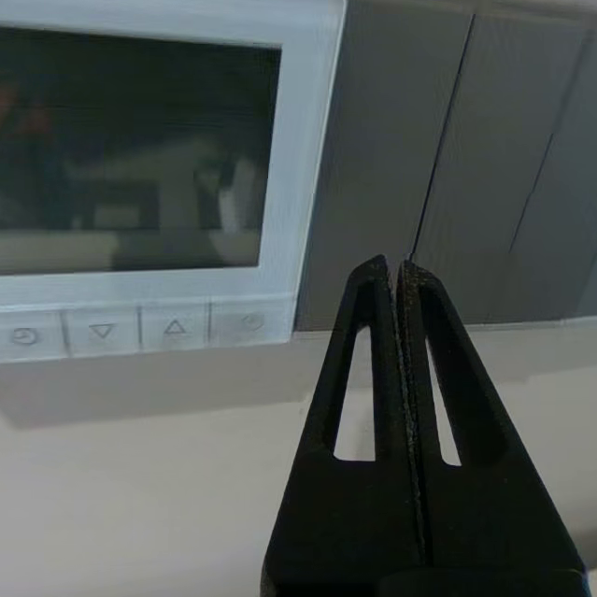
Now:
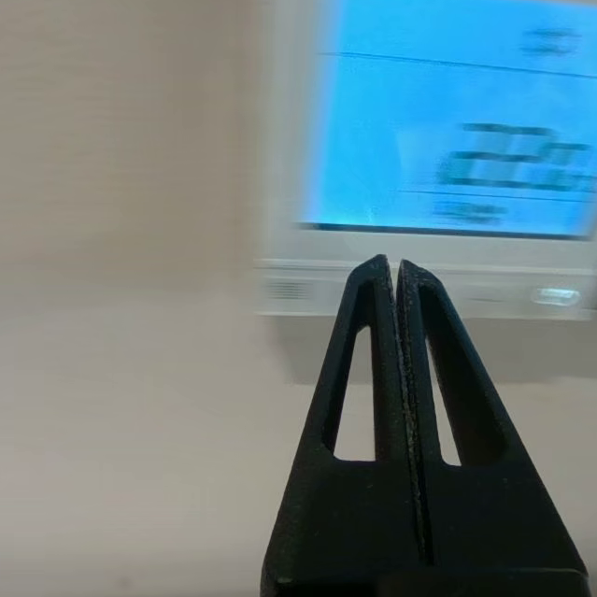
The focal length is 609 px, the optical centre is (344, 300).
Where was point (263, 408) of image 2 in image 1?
out of view
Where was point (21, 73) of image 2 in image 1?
out of view
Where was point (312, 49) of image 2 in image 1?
out of view
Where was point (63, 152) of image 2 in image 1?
out of view
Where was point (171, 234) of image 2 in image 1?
out of view
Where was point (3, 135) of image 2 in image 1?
out of view
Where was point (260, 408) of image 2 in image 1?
out of view
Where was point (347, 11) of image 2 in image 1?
out of view
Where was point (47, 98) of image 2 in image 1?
out of view
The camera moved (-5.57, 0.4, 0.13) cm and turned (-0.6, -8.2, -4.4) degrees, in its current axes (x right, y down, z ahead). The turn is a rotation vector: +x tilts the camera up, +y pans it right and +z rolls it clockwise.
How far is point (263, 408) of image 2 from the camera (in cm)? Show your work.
Match in image 1: out of view, so can't triangulate
Depth ≈ 19.0 cm
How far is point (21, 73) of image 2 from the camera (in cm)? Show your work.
Match in image 1: out of view, so can't triangulate
Depth ≈ 11.6 cm
